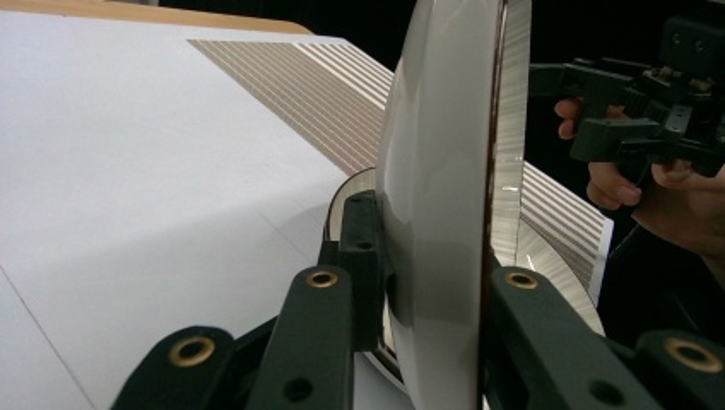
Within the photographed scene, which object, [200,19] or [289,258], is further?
[200,19]

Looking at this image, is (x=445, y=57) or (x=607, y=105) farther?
(x=607, y=105)

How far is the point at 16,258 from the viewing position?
160mm

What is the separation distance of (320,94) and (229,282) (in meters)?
0.273

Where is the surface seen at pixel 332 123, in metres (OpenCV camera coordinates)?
(-0.030, -0.081, 0.370)

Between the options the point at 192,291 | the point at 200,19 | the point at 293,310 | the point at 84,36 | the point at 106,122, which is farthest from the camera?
the point at 200,19

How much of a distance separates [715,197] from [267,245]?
0.294 m

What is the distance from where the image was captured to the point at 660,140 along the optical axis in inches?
8.53

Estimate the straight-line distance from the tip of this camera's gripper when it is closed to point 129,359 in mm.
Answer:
123

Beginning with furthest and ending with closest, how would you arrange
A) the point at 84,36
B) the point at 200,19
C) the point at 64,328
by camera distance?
1. the point at 200,19
2. the point at 84,36
3. the point at 64,328

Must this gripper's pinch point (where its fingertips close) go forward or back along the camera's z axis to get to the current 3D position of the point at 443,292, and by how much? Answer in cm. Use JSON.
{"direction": "back", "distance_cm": 4.6}

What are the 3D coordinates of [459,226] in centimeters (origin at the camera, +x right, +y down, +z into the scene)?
(1.7, 0.4, 6.5)

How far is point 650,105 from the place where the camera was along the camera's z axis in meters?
0.238

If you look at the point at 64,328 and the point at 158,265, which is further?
the point at 158,265

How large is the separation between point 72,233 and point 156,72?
191 mm

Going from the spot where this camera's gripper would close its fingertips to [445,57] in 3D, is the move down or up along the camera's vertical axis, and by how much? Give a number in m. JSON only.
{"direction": "up", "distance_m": 0.034}

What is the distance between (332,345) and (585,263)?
1.240ft

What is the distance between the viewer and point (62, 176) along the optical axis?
201 mm

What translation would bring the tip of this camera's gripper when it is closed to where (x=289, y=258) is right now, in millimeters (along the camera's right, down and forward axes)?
(-53, 24, 108)

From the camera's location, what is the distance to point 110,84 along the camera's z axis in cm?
27.8

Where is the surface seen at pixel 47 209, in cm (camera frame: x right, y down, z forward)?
(-15.7, 0.2, 18.3)

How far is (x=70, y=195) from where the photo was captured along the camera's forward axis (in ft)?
0.636

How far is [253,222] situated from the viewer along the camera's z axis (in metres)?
0.232

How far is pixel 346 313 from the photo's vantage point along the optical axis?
64mm

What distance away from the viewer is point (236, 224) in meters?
0.225

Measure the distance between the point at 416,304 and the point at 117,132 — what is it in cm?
25.3

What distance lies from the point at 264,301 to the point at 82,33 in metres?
0.300
